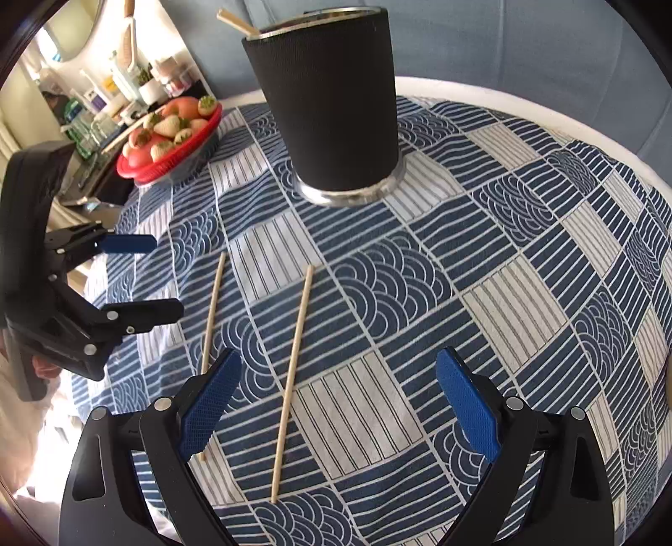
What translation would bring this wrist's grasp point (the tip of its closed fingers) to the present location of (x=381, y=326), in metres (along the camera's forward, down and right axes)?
(0.049, -0.003, 0.032)

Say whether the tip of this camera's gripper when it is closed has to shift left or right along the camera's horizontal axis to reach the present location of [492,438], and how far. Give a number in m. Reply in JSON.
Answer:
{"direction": "right", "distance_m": 0.047}

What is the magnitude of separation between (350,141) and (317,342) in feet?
0.494

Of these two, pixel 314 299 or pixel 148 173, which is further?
pixel 148 173

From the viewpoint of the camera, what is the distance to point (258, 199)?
251 mm

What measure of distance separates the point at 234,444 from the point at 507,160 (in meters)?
0.379

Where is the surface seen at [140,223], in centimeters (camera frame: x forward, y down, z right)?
(30.1, -8.4, -29.2)

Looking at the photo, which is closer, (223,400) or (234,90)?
(223,400)

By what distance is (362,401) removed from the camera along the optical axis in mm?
159

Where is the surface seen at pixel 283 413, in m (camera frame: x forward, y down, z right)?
(0.162, 0.095, -0.036)

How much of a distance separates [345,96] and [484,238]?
0.153 meters

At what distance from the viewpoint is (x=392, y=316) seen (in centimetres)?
17.9

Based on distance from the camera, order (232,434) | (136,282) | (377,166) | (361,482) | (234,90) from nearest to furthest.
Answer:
1. (361,482)
2. (232,434)
3. (377,166)
4. (136,282)
5. (234,90)

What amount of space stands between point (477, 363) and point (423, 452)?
71 mm

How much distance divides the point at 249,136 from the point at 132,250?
0.238 m

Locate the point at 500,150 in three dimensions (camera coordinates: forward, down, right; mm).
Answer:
(225, -148, 190)

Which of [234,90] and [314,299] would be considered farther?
[234,90]

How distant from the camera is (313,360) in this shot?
17.7cm

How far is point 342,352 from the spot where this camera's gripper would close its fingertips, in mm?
49

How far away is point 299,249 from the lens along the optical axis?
0.218 metres

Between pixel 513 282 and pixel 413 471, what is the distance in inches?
6.19

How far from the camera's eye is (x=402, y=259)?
7.72 inches

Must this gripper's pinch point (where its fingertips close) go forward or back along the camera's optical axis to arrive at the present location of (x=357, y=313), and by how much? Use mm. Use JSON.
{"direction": "forward", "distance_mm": 56}

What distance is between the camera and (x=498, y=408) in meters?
0.065

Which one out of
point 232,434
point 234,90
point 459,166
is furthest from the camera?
point 234,90

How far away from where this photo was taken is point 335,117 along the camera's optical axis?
0.152 metres

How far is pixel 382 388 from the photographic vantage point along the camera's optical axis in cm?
16.0
